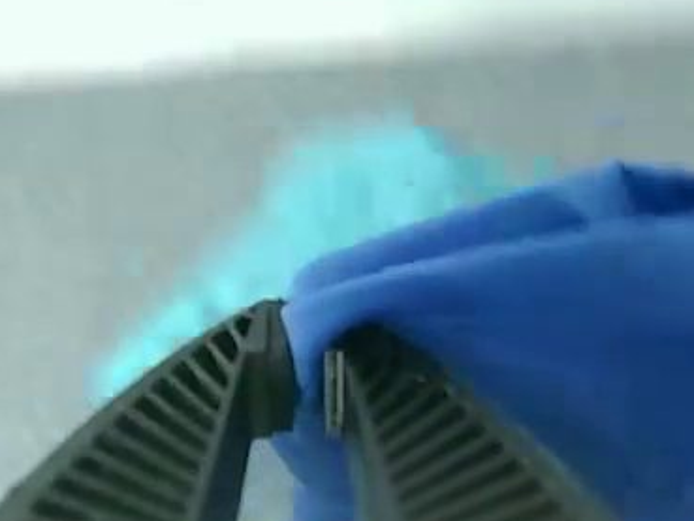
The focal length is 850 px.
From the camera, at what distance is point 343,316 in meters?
0.126

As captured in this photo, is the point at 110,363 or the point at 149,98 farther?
the point at 149,98

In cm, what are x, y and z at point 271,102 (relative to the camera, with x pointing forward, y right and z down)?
(56.5, -5.1, -10.6)

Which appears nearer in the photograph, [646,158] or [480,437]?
[480,437]

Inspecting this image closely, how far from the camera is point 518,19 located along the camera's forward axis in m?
0.545

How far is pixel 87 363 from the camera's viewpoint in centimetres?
46.6

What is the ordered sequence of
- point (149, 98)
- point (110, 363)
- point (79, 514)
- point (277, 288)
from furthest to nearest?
point (149, 98), point (110, 363), point (277, 288), point (79, 514)

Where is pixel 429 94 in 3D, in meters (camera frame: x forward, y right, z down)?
(0.553, 0.055, -0.109)

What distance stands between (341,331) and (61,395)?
368mm

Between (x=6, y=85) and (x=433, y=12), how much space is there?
30.6 centimetres

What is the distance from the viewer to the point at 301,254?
425mm

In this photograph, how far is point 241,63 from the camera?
0.578 meters

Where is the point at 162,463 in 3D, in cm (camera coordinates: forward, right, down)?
(9.7, -2.0, 2.2)

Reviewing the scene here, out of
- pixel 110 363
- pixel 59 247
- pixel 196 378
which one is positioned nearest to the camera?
pixel 196 378

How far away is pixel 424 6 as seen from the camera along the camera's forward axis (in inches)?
21.12

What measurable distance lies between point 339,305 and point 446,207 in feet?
1.008

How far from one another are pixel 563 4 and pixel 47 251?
35.7 cm

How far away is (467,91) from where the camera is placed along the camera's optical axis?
55.2cm

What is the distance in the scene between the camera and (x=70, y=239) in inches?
20.37

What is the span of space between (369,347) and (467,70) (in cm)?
46.6

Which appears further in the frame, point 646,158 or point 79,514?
point 646,158

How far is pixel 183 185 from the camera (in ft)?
1.749

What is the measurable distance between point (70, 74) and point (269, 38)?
0.147 meters
